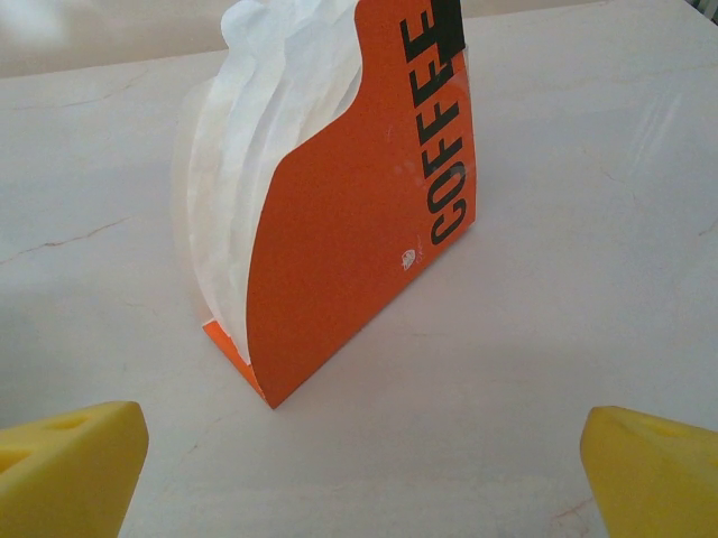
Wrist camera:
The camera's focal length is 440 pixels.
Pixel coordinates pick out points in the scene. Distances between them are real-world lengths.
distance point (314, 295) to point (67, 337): 136mm.
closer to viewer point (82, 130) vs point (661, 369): Point (661, 369).
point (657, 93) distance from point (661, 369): 203mm.
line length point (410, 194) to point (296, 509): 119mm.
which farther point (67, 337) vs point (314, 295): Point (67, 337).
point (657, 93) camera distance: 280mm.
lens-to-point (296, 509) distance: 151mm.
